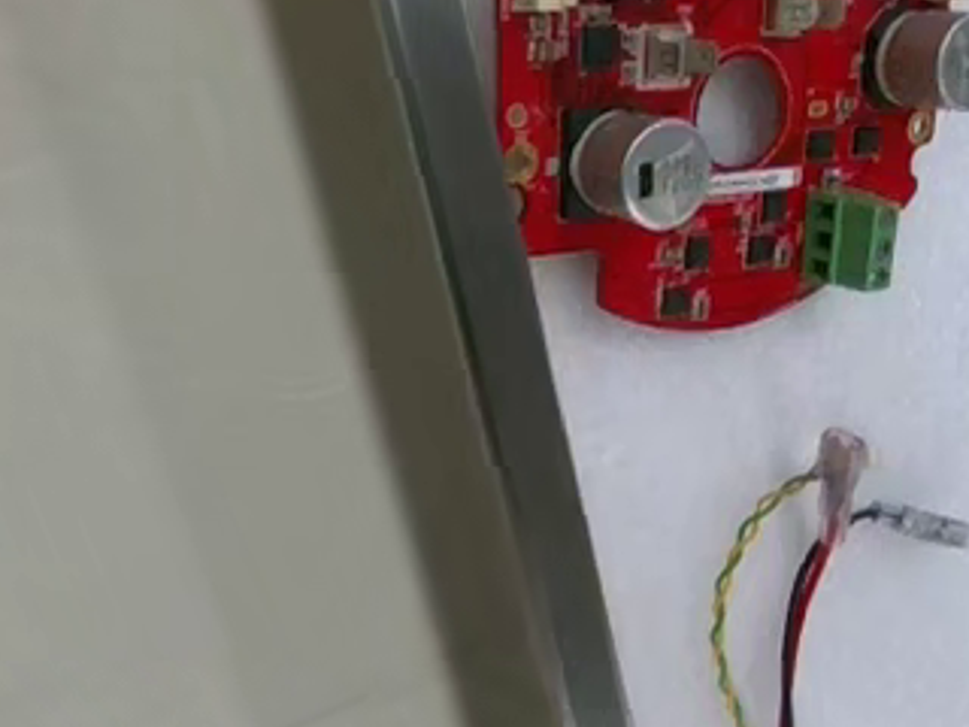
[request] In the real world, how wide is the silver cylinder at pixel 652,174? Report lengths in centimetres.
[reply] I'd estimate 1.5 cm.
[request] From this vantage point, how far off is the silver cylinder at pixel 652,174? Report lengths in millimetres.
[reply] About 176 mm from the camera.
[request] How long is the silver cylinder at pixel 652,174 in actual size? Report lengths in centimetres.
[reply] Roughly 2.2 cm at its longest.
